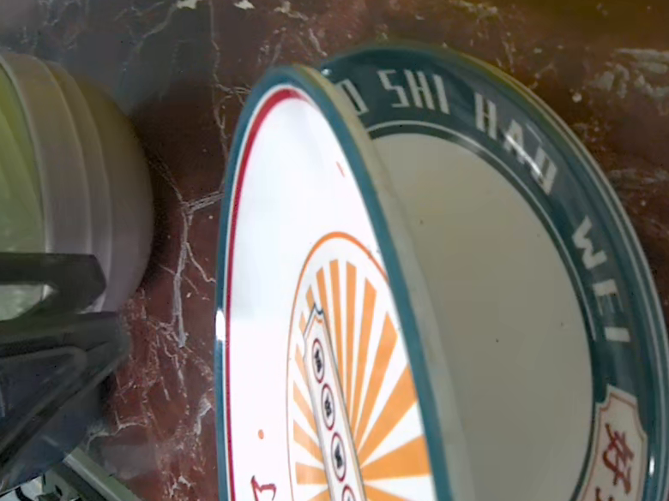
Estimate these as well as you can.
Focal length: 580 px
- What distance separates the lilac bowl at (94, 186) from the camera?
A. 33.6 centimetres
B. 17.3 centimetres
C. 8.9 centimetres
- A
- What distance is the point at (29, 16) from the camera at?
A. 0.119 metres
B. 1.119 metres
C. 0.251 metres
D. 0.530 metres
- D
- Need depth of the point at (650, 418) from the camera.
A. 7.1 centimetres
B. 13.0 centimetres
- B
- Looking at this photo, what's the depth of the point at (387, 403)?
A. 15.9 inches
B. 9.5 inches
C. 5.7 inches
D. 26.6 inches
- C
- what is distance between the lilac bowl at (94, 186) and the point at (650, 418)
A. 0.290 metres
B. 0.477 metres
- A
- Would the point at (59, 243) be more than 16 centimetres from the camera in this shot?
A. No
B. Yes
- B
